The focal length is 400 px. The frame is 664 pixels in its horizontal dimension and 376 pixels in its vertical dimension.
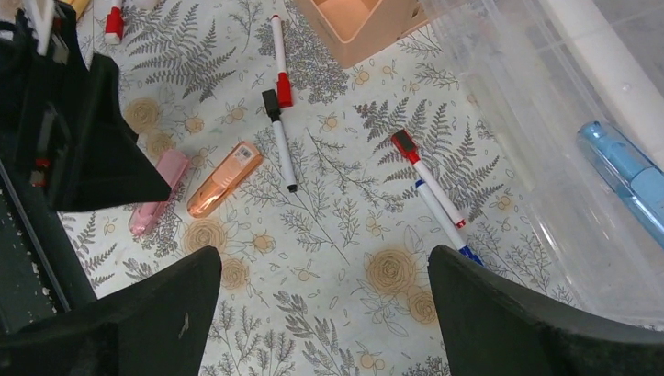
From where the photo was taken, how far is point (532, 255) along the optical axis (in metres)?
0.351

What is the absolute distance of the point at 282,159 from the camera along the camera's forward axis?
373mm

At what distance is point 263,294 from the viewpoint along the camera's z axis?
0.346 m

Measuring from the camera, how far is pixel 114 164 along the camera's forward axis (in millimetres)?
265

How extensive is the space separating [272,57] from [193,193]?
16.2 cm

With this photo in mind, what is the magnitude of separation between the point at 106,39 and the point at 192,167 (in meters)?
0.177

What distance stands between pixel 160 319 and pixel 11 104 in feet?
0.729

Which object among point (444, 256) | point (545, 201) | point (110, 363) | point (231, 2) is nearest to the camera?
point (110, 363)

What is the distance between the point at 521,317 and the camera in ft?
0.260

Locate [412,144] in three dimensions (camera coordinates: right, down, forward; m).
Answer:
(0.075, -0.040, 0.372)

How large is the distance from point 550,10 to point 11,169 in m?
0.491

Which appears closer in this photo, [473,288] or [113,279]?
[473,288]

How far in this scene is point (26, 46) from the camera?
0.229 meters

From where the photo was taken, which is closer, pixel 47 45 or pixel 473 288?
pixel 473 288

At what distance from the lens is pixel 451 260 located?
0.124m

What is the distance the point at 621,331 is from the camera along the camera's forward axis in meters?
0.069

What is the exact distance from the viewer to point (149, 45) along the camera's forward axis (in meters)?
0.424

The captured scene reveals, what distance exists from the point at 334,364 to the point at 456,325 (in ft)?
0.784

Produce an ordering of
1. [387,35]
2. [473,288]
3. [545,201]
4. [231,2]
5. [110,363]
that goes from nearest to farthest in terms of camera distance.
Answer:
1. [110,363]
2. [473,288]
3. [545,201]
4. [387,35]
5. [231,2]

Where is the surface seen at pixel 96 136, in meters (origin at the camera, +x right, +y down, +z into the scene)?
(-0.148, -0.032, 0.247)

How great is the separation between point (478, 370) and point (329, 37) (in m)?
0.352

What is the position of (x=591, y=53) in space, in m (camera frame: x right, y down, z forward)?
(0.161, -0.083, 0.250)

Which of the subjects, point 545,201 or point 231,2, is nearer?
point 545,201
